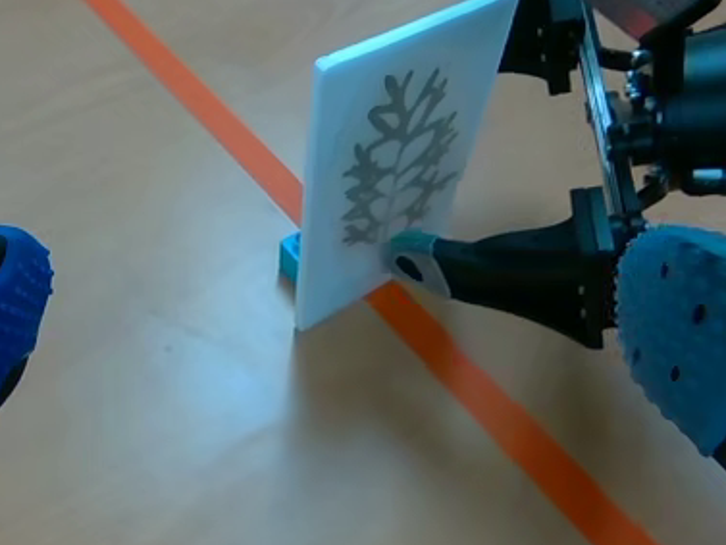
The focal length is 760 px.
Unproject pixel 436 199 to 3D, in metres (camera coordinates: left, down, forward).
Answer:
(-0.030, -0.031, 0.326)

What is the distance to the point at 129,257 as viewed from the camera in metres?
0.364

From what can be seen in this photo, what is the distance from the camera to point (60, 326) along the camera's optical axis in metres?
0.337

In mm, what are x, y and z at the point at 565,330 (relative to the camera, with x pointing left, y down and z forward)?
(-73, 21, 289)

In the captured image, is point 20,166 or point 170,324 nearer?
point 170,324

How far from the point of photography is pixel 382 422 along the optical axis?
33.1 centimetres

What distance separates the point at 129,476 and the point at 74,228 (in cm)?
13.5

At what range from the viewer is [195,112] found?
428 millimetres

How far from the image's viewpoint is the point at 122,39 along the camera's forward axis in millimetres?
458

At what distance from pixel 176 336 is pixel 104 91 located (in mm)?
175

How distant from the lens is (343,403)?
1.096 ft

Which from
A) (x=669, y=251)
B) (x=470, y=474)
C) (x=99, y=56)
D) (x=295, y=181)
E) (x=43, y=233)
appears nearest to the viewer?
(x=669, y=251)

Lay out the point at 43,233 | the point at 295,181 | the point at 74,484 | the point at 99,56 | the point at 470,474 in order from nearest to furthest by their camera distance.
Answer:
the point at 74,484 → the point at 470,474 → the point at 43,233 → the point at 295,181 → the point at 99,56

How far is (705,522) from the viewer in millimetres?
325

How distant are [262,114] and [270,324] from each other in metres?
0.142

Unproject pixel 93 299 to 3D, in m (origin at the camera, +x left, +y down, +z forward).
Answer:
(0.128, 0.013, 0.348)

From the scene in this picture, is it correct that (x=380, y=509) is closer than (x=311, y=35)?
Yes

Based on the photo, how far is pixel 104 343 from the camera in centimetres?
33.6

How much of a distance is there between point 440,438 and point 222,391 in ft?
0.311

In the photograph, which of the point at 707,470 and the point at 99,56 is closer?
the point at 707,470

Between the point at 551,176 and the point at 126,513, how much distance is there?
11.07 inches

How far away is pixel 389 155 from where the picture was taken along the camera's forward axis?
11.06 inches

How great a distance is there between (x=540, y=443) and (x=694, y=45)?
169 millimetres
